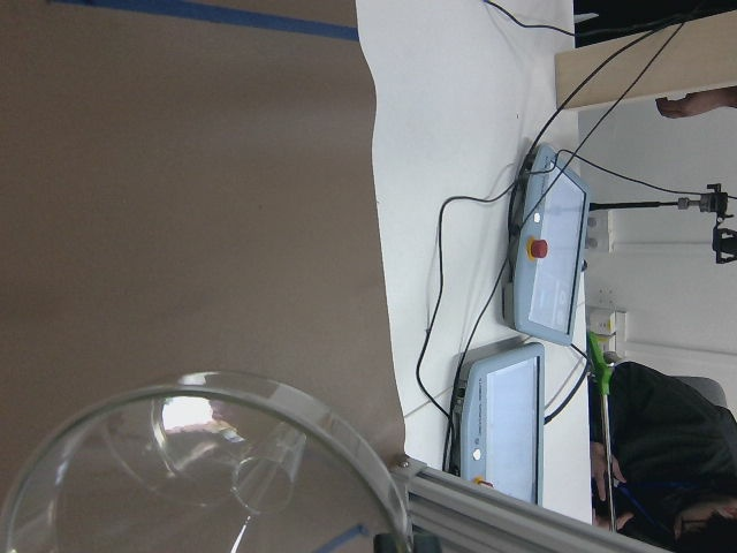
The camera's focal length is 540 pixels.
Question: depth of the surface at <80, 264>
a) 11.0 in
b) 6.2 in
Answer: a)

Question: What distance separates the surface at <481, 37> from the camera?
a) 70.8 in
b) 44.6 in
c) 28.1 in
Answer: c)

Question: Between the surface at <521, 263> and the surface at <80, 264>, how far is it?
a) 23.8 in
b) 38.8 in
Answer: a)

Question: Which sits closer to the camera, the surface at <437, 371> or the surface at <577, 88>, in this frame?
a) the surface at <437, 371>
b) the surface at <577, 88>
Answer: a)

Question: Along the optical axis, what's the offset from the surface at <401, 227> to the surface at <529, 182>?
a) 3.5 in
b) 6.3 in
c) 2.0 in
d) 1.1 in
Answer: b)

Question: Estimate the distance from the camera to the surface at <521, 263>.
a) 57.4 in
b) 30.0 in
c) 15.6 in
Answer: b)

